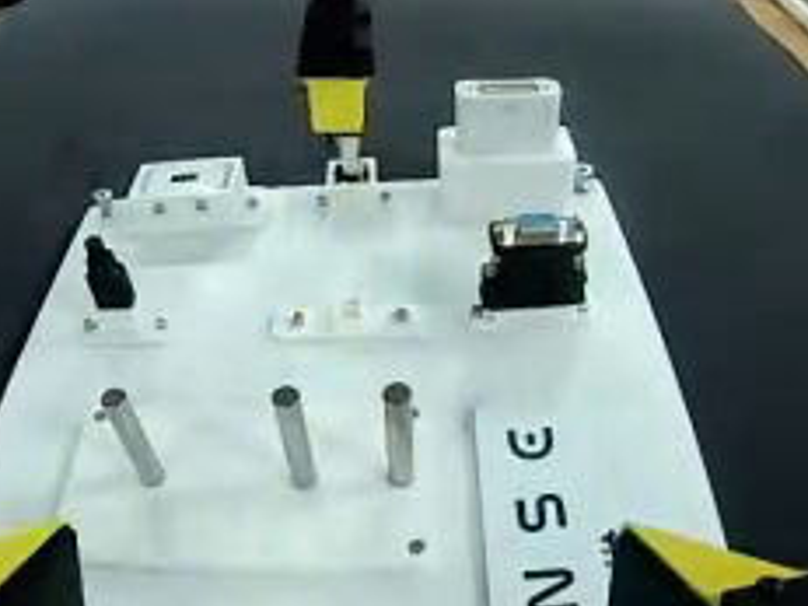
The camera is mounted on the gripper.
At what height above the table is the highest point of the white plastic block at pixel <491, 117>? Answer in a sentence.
The top of the white plastic block at pixel <491, 117> is 6.2 cm above the table.
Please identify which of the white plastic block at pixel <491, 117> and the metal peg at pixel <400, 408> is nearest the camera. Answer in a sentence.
Between the white plastic block at pixel <491, 117> and the metal peg at pixel <400, 408>, the one that comes first in depth is the metal peg.
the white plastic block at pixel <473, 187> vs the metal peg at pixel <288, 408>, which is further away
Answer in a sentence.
Ranking the white plastic block at pixel <473, 187> and the metal peg at pixel <288, 408> by depth, the farther comes out as the white plastic block.
